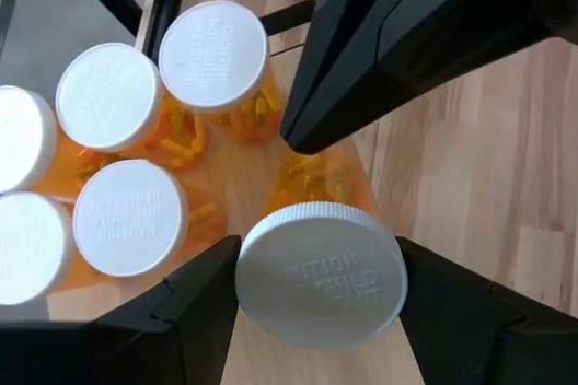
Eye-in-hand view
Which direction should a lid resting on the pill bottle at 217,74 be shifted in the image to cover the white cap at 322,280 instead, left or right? right
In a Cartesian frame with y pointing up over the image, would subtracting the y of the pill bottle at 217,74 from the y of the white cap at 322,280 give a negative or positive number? negative
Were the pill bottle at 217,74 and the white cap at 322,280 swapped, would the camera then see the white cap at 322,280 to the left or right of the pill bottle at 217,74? left
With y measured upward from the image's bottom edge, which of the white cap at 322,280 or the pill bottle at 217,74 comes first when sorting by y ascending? the white cap
